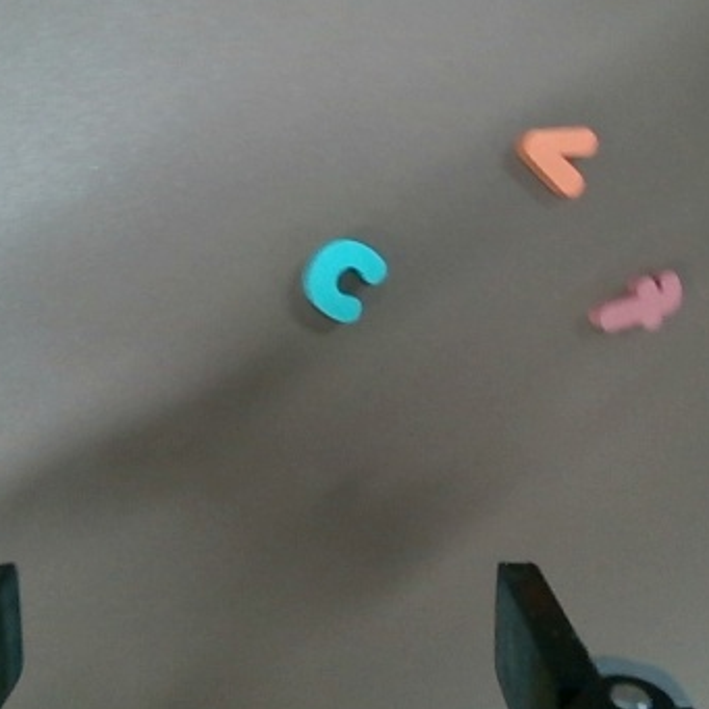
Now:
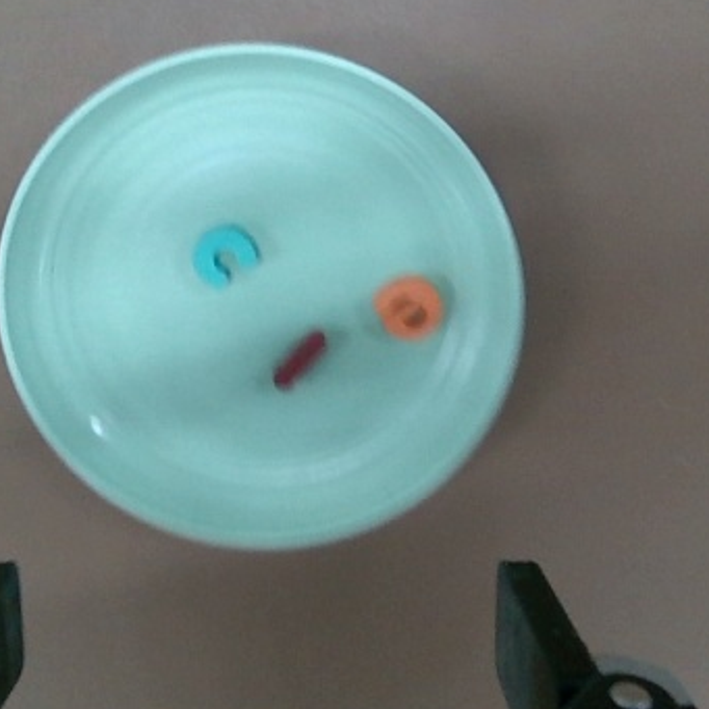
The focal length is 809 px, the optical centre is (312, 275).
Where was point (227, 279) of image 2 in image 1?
out of view
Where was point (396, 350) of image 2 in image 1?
out of view
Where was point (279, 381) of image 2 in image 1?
out of view
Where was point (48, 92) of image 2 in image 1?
out of view
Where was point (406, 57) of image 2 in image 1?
out of view
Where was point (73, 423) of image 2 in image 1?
out of view
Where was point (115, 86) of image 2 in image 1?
out of view
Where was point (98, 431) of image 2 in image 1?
out of view
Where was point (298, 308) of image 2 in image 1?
out of view
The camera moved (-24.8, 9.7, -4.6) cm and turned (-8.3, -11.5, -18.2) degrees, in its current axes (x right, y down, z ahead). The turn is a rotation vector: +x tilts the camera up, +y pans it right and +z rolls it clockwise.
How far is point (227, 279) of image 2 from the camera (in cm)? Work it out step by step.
In image 1: out of view, so can't triangulate
Depth by eye ≈ 31.6 cm
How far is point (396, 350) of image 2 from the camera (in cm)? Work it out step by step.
In image 1: out of view, so can't triangulate
Depth by eye ≈ 32.5 cm
